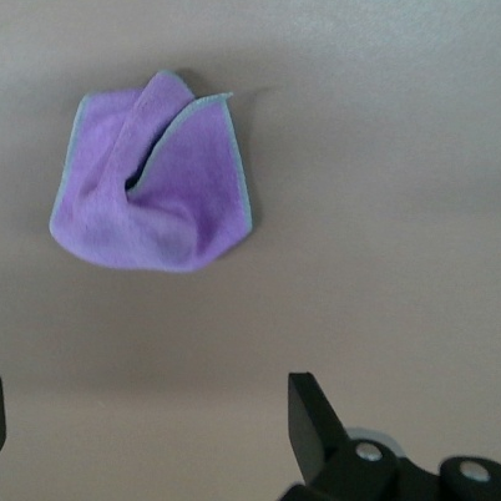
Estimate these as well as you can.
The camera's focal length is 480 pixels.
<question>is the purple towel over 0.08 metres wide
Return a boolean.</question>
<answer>true</answer>
